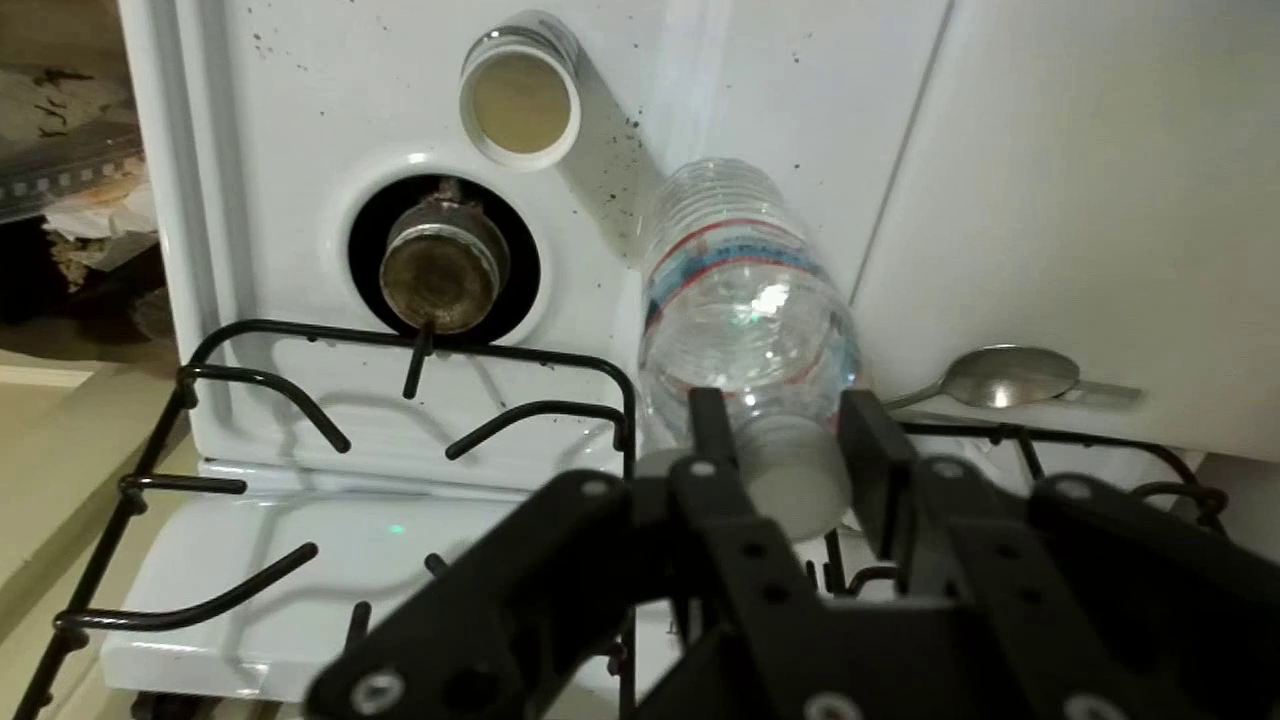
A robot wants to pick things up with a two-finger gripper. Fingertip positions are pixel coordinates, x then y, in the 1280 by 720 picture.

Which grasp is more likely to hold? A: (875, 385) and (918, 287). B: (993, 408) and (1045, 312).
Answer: B

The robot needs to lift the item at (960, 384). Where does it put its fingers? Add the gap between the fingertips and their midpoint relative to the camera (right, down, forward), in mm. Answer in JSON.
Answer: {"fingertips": [[966, 306], [1047, 402]], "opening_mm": 83, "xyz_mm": [195, -4, 393]}

